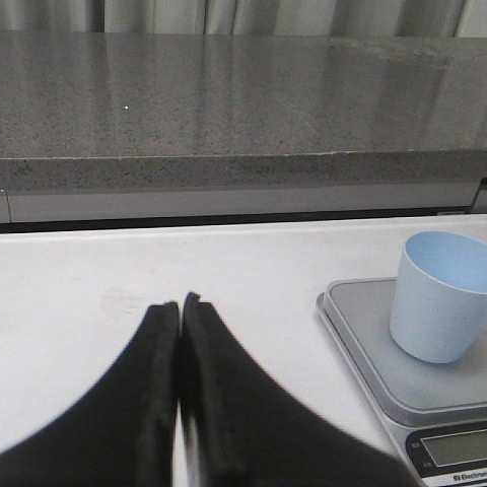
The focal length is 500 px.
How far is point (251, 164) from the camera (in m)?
0.565
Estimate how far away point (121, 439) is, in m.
0.065
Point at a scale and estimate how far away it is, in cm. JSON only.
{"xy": [438, 411], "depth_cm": 35.6}
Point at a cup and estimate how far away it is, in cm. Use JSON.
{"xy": [449, 274], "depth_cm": 39.1}
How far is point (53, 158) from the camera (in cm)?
53.4
